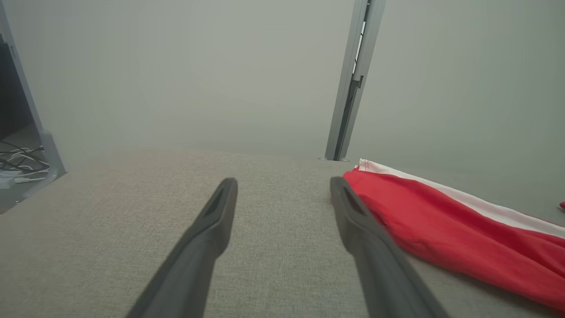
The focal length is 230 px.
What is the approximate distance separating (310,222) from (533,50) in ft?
2.618

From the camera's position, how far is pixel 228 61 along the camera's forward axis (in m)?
0.654

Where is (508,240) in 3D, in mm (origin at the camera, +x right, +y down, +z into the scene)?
(247, 89, 236)

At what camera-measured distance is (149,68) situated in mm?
677

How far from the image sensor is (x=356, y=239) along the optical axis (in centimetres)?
7.5

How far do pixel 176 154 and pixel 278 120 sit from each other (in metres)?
0.356

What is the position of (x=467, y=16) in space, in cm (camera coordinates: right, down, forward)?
(46.7, -36.1, 56.8)

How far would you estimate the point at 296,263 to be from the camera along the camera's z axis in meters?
0.222

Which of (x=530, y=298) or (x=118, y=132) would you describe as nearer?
(x=530, y=298)

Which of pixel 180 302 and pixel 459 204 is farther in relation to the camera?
pixel 459 204

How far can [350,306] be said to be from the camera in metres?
0.188

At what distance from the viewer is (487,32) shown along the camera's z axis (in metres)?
0.577

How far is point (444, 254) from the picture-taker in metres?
0.216

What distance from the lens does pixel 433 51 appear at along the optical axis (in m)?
0.610

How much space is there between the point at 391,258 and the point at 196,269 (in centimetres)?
5.4

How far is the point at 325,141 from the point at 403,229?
0.514m

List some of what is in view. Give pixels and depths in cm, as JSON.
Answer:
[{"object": "shorts", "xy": [458, 234], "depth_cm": 24.6}]

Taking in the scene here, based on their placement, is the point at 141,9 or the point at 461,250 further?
the point at 141,9
